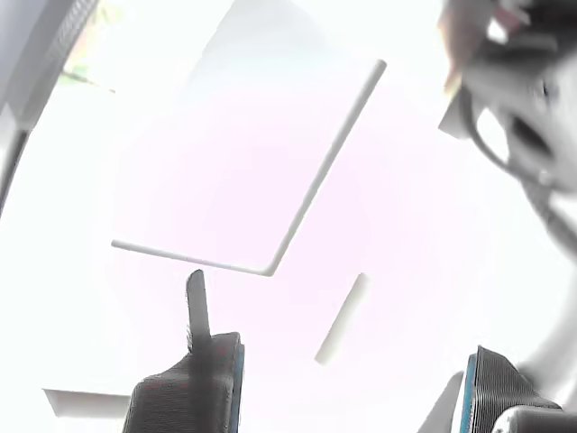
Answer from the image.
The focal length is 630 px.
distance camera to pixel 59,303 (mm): 192
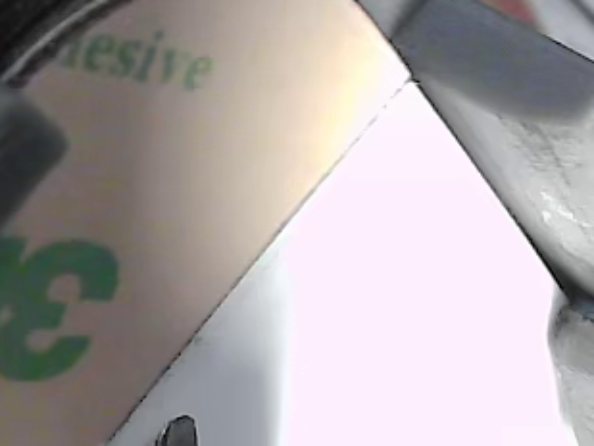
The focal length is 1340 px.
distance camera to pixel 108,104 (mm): 92
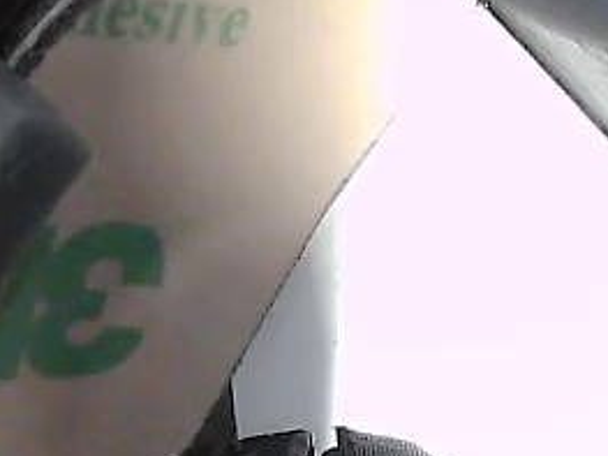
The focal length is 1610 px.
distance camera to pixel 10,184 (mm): 76
